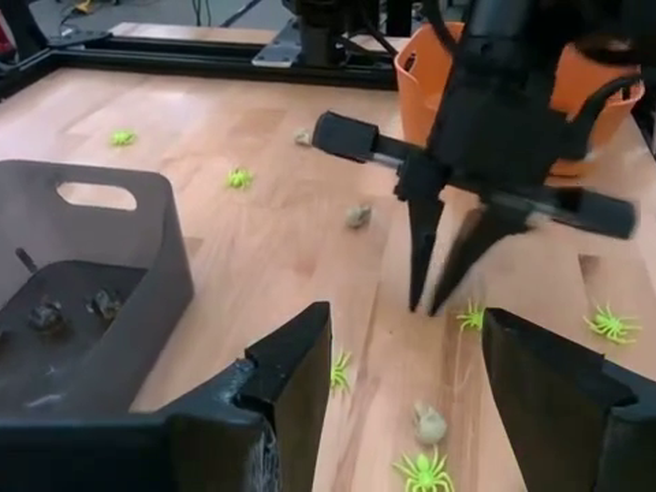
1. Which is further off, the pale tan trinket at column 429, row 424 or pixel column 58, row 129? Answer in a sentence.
Ranking the pale tan trinket at column 429, row 424 and pixel column 58, row 129 by depth, the farther comes out as pixel column 58, row 129.
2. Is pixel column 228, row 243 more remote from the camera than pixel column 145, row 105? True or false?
False.
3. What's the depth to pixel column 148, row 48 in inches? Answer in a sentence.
The depth at pixel column 148, row 48 is 25.2in.
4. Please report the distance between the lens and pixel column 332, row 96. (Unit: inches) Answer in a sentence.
The depth at pixel column 332, row 96 is 20.8in.
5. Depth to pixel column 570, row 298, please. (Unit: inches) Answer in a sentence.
The picture puts pixel column 570, row 298 at a depth of 11.3in.
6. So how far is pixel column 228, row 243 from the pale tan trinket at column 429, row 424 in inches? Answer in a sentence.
The distance of pixel column 228, row 243 from the pale tan trinket at column 429, row 424 is about 7.9in.
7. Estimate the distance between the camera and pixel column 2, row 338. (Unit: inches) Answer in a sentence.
Seen from the camera, pixel column 2, row 338 lies at a depth of 11.6in.
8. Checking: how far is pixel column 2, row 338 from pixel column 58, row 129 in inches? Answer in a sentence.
Pixel column 2, row 338 and pixel column 58, row 129 are 11.6in apart.
